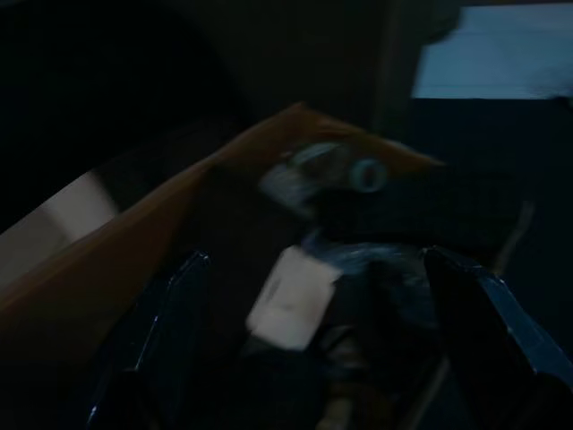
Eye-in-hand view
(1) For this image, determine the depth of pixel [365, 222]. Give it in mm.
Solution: 413 millimetres.
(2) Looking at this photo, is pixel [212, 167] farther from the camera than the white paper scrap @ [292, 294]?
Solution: Yes.
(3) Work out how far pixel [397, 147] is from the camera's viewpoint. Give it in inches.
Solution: 18.0 inches.
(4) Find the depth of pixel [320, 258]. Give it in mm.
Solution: 355 millimetres.
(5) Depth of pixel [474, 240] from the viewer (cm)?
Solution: 37.0 centimetres.
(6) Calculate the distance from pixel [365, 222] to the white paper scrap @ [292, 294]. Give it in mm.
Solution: 130 millimetres.
